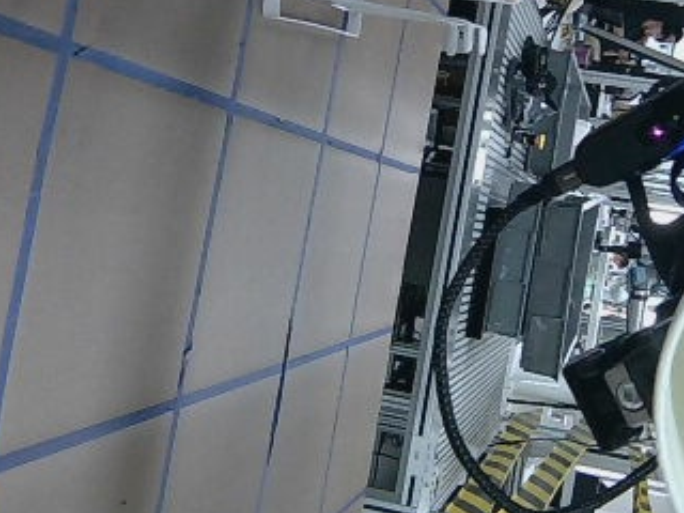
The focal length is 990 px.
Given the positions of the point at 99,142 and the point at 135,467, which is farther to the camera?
the point at 135,467

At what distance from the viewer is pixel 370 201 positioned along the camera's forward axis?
4.048 feet

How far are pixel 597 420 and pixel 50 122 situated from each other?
38.4 cm

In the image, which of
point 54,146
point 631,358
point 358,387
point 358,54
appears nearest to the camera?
point 631,358

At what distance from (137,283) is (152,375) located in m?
0.085

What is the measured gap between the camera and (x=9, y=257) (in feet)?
1.856

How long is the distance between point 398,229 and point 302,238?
1.262 feet

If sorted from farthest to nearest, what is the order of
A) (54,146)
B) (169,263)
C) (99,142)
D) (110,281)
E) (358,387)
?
(358,387), (169,263), (110,281), (99,142), (54,146)

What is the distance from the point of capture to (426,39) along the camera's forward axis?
1.331 m

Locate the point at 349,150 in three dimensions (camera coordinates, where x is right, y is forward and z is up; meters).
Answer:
(0.008, 1.112, 0.119)

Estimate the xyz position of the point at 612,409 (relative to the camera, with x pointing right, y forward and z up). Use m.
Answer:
(0.081, 0.296, -0.046)

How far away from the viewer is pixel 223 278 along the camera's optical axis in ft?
2.788

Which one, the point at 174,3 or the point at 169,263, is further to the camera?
the point at 169,263

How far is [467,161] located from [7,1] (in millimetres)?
1411

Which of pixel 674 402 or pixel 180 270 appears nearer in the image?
pixel 674 402

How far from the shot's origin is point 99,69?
0.612 m

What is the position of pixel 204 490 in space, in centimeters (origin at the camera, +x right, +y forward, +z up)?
(-11.7, 89.7, -20.2)

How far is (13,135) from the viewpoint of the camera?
0.548 m

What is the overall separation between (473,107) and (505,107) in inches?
6.32

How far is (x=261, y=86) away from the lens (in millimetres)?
851

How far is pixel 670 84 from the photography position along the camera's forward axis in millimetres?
355

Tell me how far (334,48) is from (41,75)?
1.590 ft

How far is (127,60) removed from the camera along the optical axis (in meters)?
0.639
